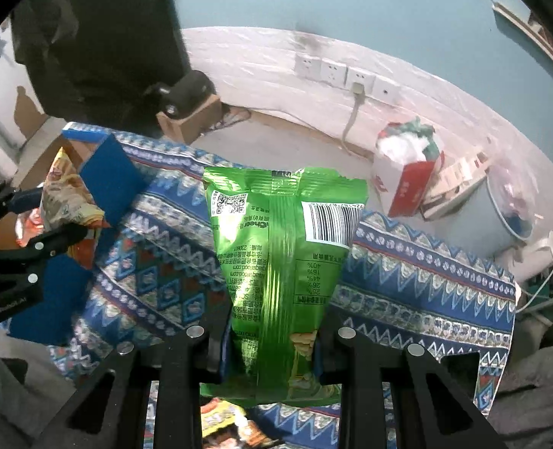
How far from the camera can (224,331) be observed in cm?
7.8

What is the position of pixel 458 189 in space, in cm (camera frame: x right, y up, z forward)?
(55.6, 11.1, 55.3)

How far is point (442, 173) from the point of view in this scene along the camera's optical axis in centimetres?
60.7

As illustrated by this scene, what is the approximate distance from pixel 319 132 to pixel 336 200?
33.38 inches

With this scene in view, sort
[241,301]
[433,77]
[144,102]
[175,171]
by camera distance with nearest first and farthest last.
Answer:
[241,301] → [175,171] → [433,77] → [144,102]

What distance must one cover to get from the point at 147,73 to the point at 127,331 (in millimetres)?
900

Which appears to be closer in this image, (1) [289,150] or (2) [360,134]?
(2) [360,134]

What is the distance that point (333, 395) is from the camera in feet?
0.279

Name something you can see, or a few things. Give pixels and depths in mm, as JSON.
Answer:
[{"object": "green snack bag", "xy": [281, 258], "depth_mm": 83}]

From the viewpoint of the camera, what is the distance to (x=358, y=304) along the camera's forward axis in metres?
0.255

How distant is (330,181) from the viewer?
0.102 meters

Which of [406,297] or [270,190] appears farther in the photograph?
[406,297]

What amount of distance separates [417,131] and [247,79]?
0.641 metres

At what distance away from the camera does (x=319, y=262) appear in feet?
0.275

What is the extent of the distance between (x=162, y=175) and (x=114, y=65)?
0.639 m

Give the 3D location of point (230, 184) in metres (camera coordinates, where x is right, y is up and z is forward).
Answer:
(-0.020, 0.018, 0.101)

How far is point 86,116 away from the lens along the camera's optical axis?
54.6 cm

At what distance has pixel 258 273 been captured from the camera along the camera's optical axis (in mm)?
83
